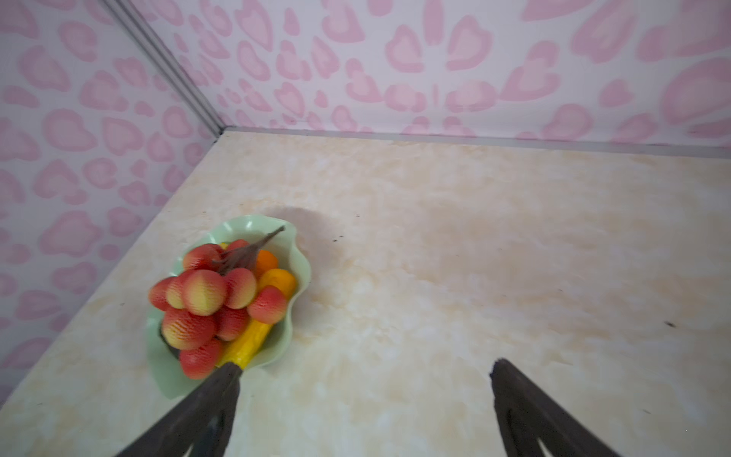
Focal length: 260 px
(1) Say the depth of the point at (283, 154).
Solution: I'd say 550 millimeters.
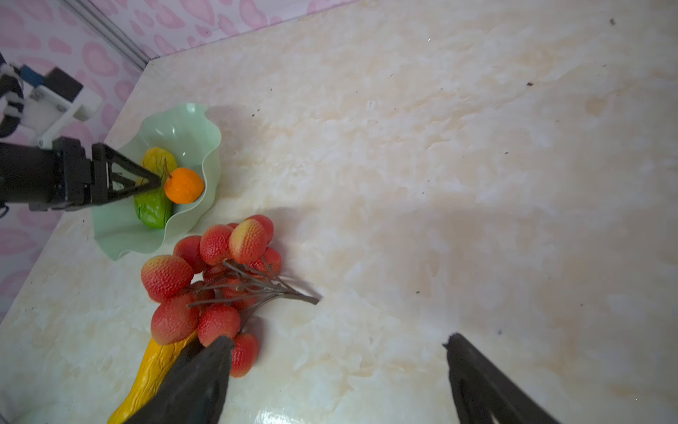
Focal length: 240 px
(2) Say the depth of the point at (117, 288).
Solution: I'd say 365 millimeters.
